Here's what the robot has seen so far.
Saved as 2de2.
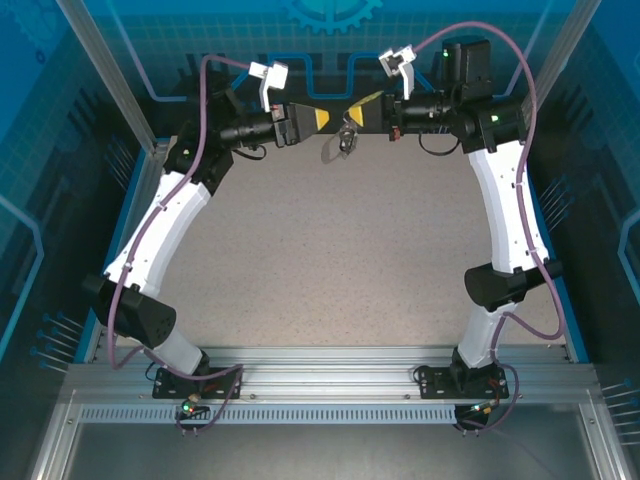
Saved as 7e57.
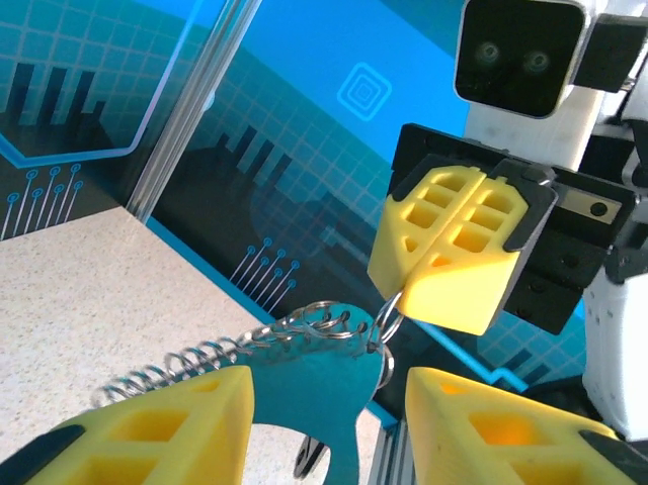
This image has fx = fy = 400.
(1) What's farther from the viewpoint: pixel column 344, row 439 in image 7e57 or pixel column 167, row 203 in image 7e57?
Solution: pixel column 167, row 203 in image 7e57
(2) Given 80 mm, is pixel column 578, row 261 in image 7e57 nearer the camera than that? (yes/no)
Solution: No.
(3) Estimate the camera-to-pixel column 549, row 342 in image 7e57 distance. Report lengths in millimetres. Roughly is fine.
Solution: 697
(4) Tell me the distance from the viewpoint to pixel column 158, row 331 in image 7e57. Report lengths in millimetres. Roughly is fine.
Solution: 646
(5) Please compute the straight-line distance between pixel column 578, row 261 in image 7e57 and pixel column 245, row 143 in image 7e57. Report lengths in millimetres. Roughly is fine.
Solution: 672
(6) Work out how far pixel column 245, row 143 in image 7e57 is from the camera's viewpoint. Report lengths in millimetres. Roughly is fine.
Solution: 753
